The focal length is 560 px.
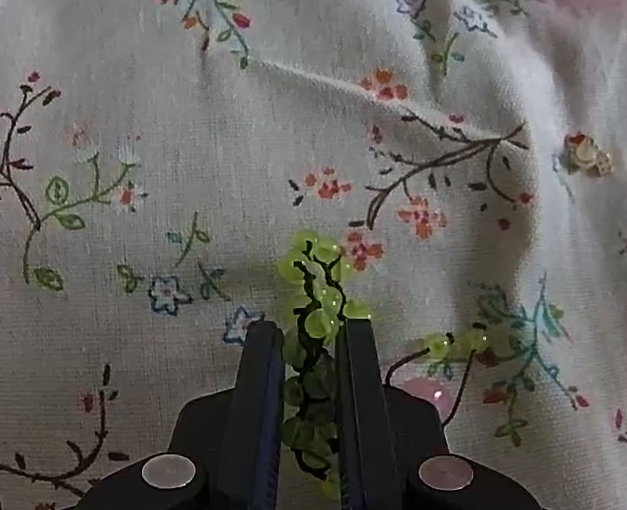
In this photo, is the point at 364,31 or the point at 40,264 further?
the point at 364,31

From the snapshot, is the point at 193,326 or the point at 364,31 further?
the point at 364,31

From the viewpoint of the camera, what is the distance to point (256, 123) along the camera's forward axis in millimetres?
161

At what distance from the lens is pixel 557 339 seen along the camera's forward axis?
0.15m

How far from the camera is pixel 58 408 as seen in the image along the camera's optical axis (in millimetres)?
137

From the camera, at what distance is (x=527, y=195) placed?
0.532 ft

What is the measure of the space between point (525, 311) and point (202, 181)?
0.272ft

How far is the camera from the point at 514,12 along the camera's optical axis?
0.599 ft

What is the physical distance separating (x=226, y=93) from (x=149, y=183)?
0.03 meters

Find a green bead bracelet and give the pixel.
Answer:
[311,304]

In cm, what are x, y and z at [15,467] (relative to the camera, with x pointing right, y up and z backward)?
(-6.6, -4.9, -13.3)

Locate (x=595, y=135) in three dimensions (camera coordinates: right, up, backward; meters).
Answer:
(0.080, 0.032, -0.173)

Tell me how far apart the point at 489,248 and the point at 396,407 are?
73 millimetres

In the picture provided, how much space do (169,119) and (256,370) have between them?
0.08 metres

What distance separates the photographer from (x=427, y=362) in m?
0.15

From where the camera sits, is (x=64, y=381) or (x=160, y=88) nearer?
(x=64, y=381)

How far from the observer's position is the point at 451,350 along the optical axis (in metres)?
0.15

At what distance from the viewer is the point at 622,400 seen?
0.15 m
